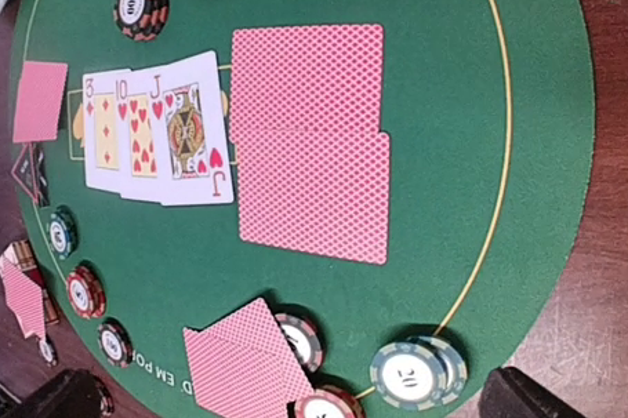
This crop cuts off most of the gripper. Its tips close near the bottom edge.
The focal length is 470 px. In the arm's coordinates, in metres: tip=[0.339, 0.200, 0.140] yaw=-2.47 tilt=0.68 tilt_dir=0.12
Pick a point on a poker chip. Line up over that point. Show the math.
Poker chip: pixel (329, 414)
Going straight down, the gripper lands at: (453, 256)
Offset right in the image ≈ -0.058 m
Offset up in the image ≈ -0.099 m
Image right, in the arm's axes = (cos(yaw), sin(yaw)) = (cos(-2.47), sin(-2.47)) = (-0.783, -0.622)
Image up, in the arm's axes = (-sin(yaw), cos(yaw)) = (0.622, -0.783)
Move = offset right * image right + offset up * image up = -0.058 * (-0.783, -0.622) + (-0.099) * (0.622, -0.783) = (-0.016, 0.114) m
New position = tip + move = (0.339, 0.200) + (-0.016, 0.114) = (0.323, 0.314) m
Distance to move = sqrt((-0.016)^2 + 0.114^2) = 0.115 m
Already lined up (within 0.02 m)? 0.115 >= 0.02, so no
